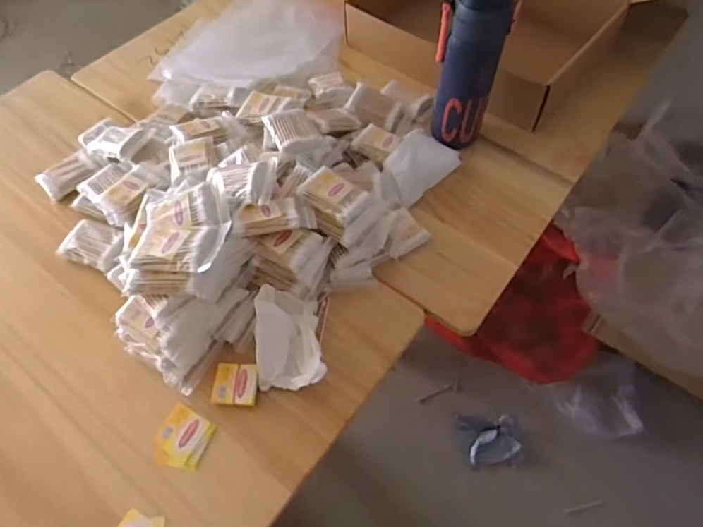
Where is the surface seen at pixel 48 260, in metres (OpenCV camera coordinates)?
(-0.382, -0.005, 0.632)

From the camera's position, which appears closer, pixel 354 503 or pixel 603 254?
pixel 603 254

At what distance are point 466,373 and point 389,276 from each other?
0.557 metres

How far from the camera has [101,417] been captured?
0.528 m

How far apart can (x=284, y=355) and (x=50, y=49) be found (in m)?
1.729

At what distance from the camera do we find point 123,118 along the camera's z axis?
76.0cm

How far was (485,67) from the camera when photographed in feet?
2.009

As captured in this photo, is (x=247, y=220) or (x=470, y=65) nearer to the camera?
(x=247, y=220)

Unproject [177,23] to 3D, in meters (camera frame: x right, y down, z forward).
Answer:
(-0.325, -0.449, 0.909)

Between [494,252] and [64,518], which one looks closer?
[64,518]

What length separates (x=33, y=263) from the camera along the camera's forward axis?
0.632 meters

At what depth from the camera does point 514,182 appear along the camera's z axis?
0.674m

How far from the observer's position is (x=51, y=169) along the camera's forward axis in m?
0.700

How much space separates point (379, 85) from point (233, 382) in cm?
51.1

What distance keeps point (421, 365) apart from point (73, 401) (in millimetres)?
700

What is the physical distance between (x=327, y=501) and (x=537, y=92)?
775 millimetres

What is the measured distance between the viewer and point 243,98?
28.53 inches

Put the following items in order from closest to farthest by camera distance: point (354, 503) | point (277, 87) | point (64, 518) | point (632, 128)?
point (64, 518) < point (277, 87) < point (632, 128) < point (354, 503)

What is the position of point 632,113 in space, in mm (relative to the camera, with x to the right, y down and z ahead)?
(471, -254, 843)

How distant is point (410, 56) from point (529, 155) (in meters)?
0.237

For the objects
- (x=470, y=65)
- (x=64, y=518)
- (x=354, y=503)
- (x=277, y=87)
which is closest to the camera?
(x=64, y=518)

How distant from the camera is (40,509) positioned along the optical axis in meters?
0.486

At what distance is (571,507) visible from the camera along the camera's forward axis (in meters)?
0.929
